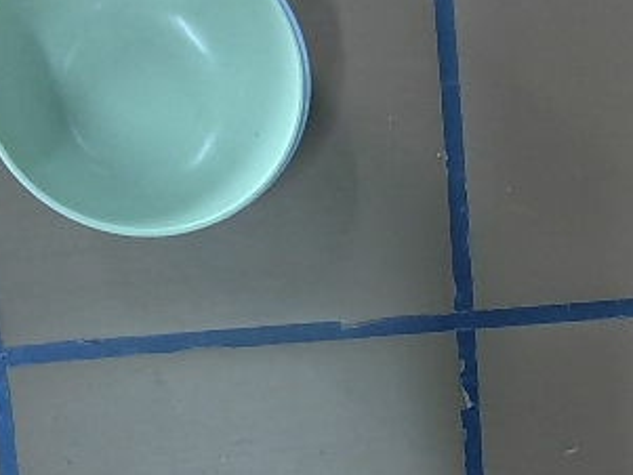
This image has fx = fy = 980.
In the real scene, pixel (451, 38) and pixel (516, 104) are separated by 4.6 cm, point to point.
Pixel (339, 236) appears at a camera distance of 49.8 cm.
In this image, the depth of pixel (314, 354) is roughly 50.1 cm.
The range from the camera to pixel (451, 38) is 48.9 cm.
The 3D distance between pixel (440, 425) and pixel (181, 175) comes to 18.2 cm.
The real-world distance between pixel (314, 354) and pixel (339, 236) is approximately 6.2 cm.
